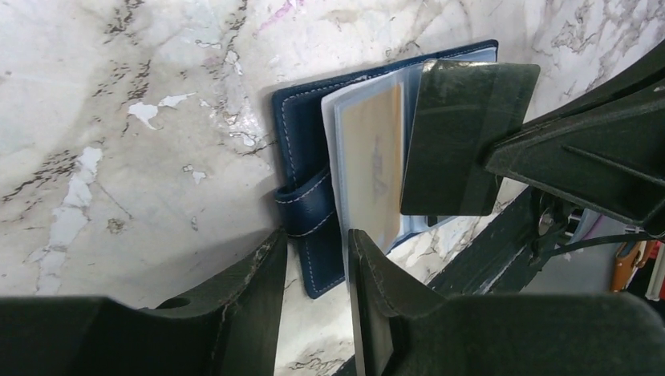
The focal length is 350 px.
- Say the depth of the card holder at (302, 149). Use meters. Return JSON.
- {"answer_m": 0.144}
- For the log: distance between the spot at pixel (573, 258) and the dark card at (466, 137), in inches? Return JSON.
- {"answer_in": 15.4}
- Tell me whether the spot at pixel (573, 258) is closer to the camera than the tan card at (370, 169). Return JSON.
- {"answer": false}
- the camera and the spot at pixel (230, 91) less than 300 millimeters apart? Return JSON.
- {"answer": true}
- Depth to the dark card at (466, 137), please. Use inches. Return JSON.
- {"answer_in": 6.8}
